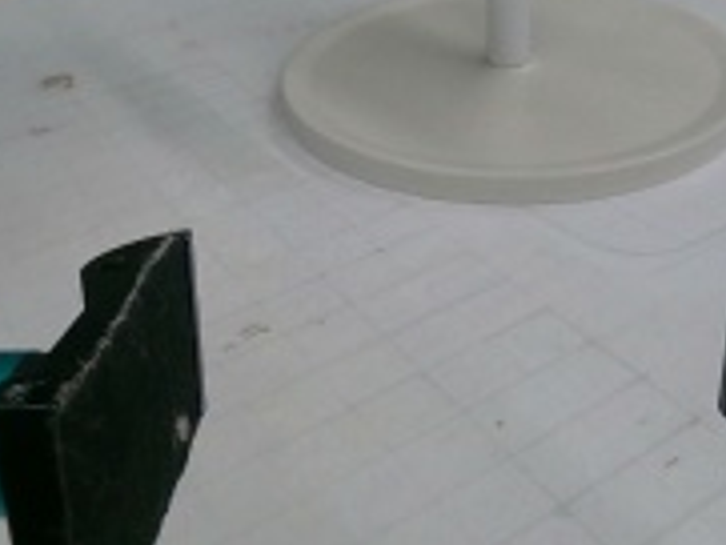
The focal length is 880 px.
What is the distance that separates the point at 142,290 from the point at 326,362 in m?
0.174

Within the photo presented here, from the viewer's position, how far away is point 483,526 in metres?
0.208

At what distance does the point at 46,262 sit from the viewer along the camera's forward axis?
12.27 inches

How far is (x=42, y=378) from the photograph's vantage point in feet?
0.236

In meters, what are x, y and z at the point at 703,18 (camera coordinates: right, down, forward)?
(0.178, -0.133, 0.450)

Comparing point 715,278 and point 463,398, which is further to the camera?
point 715,278

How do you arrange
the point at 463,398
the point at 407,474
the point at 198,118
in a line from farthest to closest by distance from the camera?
the point at 198,118 → the point at 463,398 → the point at 407,474

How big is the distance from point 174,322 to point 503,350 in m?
0.172

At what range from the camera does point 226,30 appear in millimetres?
485

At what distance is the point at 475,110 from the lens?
35.9 cm

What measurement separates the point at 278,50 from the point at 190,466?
11.06 inches

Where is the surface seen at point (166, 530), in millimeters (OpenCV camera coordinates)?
(-48, 63, 214)

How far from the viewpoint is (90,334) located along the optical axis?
3.12 inches

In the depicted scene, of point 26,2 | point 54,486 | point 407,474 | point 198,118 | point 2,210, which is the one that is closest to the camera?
point 54,486

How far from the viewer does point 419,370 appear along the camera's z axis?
0.253 meters

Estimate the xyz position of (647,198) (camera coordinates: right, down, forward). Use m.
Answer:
(0.104, -0.027, 0.316)

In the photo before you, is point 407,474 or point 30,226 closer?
point 407,474

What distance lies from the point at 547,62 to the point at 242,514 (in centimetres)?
26.0

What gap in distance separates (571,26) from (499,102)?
89 millimetres

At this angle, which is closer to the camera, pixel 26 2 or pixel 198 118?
pixel 198 118

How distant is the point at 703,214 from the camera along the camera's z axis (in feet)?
1.002

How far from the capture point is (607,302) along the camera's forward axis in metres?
0.271
